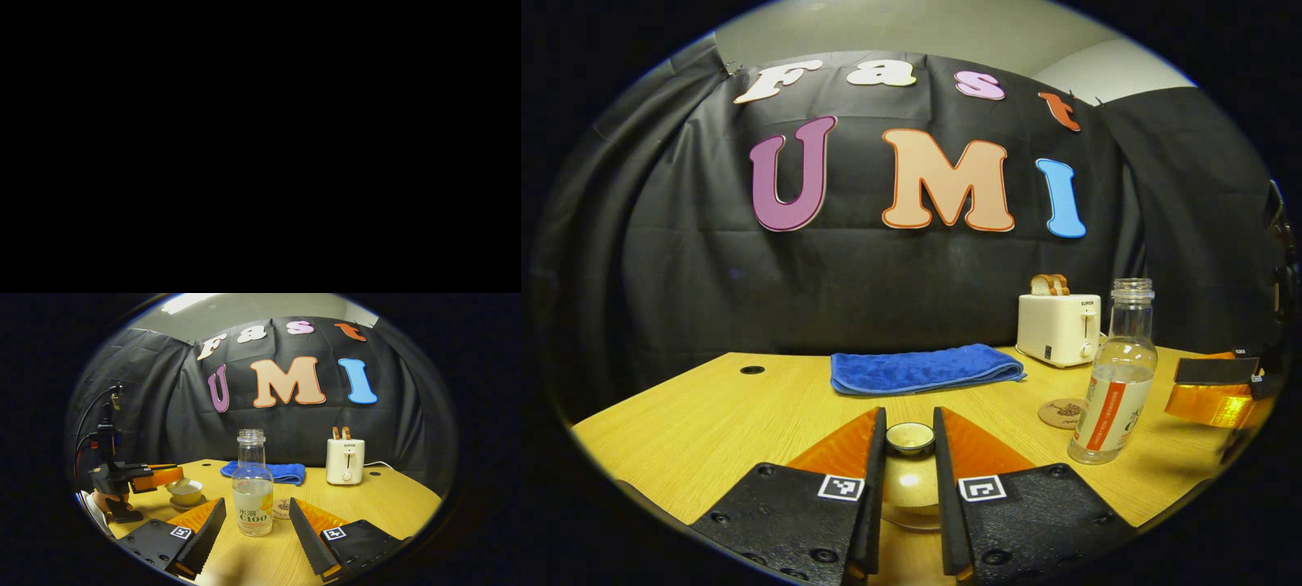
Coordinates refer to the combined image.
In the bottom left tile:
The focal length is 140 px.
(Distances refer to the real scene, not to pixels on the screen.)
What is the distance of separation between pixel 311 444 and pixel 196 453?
28.36 inches

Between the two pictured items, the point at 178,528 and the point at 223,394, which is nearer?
the point at 178,528

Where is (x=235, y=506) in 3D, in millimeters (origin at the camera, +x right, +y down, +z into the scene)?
(-33, 102, 154)

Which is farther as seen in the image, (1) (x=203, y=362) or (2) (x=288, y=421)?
(1) (x=203, y=362)

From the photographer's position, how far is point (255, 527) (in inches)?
5.75

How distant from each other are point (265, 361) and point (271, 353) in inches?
3.38

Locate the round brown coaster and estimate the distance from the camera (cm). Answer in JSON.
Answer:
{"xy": [281, 508], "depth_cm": 23.0}

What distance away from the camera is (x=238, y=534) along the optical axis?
158 millimetres

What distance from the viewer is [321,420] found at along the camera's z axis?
0.56 m

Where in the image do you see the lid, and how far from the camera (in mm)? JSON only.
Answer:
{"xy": [182, 483], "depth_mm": 244}

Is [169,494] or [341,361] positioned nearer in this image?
[169,494]

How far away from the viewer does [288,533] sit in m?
0.16

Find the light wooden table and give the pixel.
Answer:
(389, 501)

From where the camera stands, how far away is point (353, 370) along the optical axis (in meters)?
0.45

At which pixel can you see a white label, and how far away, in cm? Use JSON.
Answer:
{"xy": [252, 507], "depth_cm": 14.2}

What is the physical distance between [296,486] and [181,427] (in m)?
0.79

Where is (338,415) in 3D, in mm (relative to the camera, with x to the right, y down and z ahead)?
(361, -130, 525)

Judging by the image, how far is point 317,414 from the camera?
0.57 m

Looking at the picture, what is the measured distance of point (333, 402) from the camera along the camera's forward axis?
1.729ft

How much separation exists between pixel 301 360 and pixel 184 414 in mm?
811

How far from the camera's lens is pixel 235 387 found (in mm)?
736
